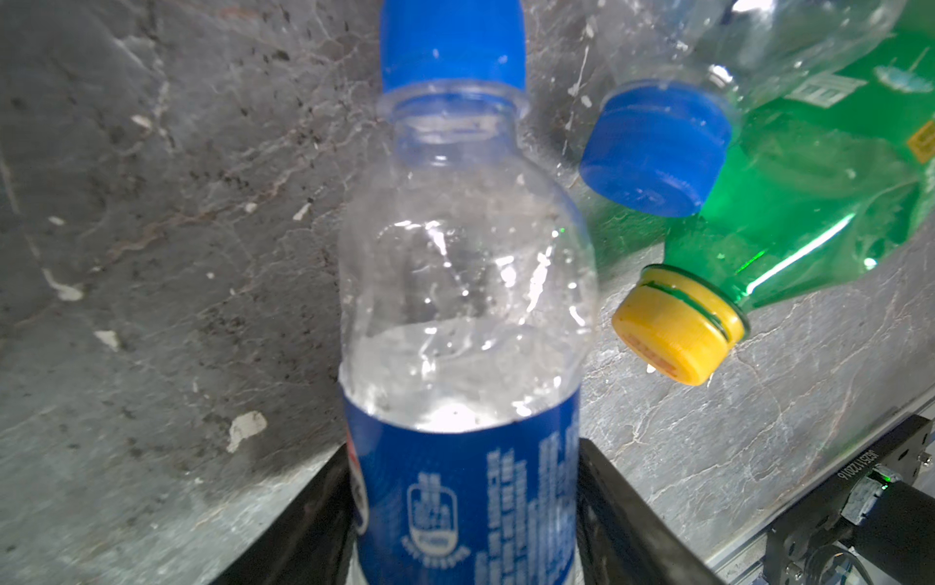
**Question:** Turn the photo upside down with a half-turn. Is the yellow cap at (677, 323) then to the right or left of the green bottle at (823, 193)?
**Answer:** Right.

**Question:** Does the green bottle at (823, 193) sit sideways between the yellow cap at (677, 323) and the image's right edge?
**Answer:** Yes.

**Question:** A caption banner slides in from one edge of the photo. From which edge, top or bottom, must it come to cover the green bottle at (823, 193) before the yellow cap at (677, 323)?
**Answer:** Top.

